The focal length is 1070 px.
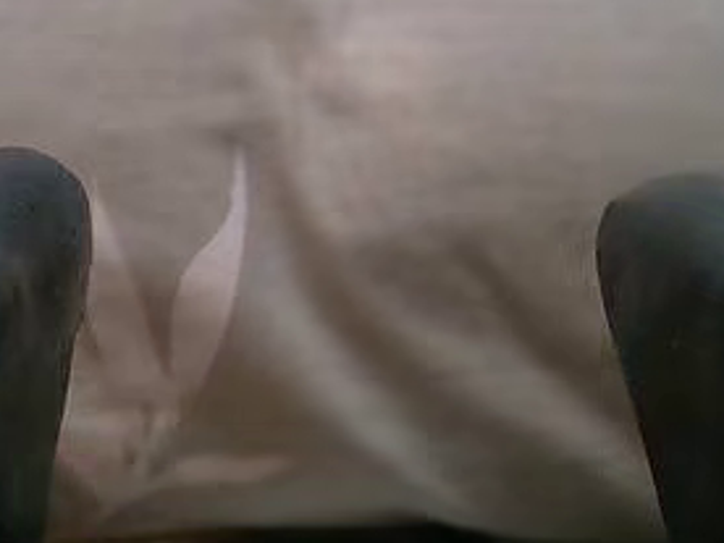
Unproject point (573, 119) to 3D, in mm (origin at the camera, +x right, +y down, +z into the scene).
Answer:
(40, -29, 202)

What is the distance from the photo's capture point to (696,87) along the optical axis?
0.207 metres

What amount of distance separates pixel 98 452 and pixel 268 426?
0.104 feet

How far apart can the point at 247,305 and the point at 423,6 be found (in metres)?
0.067

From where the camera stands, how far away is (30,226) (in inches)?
3.34

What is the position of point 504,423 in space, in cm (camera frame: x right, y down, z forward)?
(2.7, 2.8, 20.7)

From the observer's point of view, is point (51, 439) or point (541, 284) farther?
point (541, 284)

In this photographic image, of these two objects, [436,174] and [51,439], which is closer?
[51,439]

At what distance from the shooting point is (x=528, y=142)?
20.0 centimetres

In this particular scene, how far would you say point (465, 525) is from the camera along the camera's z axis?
216 mm

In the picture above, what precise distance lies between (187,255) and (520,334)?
64mm

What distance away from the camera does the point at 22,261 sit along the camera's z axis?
78 millimetres

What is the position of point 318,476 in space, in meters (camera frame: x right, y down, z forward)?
(-0.009, 0.038, 0.204)

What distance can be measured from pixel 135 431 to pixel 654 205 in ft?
0.406

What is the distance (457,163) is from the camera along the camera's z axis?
7.78 inches

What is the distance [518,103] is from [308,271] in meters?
0.051

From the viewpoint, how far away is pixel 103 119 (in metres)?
0.186

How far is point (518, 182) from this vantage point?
19.9 centimetres

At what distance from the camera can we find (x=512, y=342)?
0.203 metres

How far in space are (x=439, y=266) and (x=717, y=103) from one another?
0.208 feet
